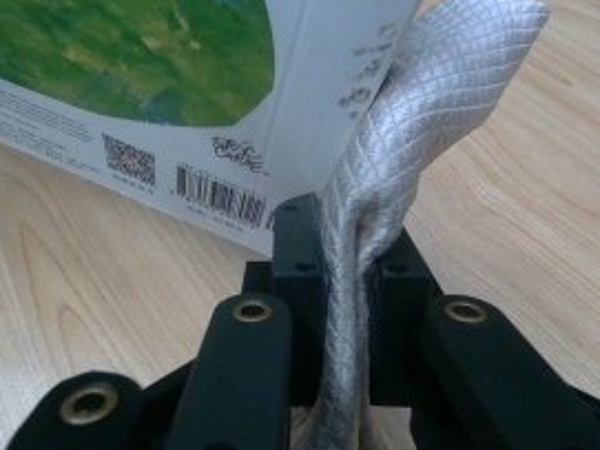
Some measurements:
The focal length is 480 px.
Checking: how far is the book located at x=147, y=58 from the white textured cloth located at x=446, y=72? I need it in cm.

7.1

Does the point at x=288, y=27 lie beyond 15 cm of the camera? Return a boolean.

False

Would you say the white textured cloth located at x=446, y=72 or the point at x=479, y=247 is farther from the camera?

point at x=479, y=247

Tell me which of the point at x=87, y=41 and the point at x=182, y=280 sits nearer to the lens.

point at x=87, y=41

